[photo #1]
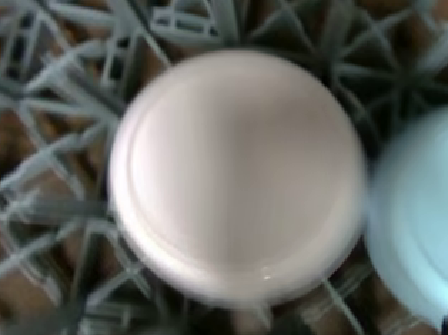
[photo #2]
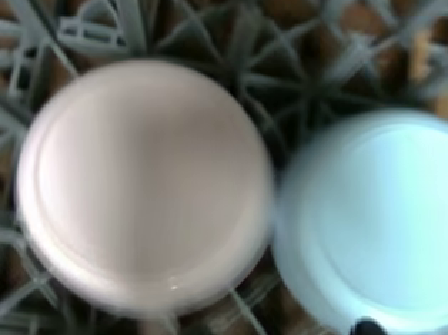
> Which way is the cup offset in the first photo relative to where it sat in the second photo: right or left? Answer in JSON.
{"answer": "right"}
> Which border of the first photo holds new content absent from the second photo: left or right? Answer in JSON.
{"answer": "left"}
